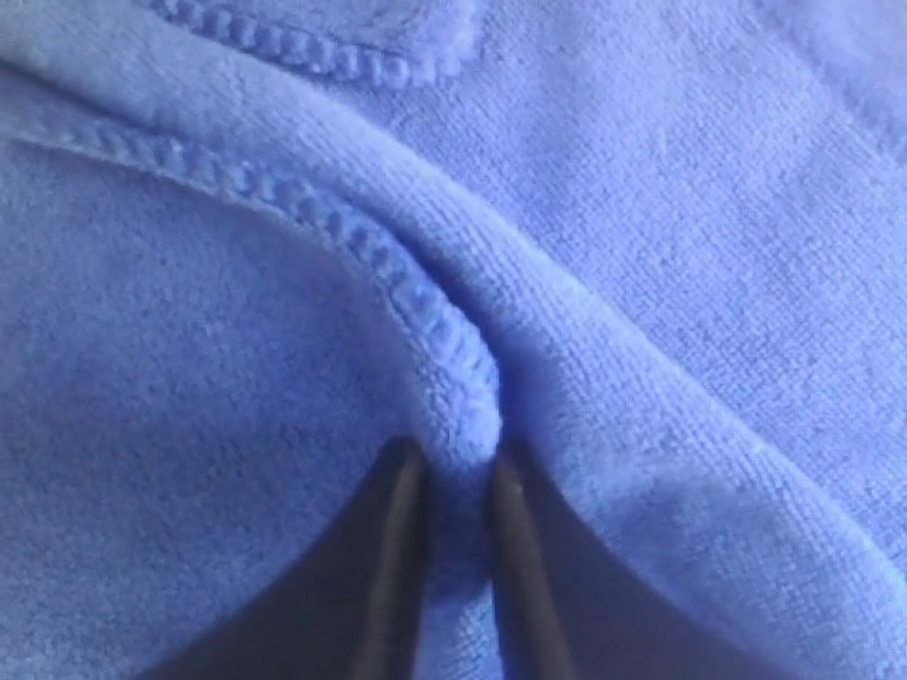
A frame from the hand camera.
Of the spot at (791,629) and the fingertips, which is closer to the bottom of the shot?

the spot at (791,629)

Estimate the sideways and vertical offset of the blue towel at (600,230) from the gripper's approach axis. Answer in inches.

0.9 right and 1.8 up

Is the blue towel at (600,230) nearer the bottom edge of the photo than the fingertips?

no

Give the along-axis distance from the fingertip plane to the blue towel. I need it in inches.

0.6

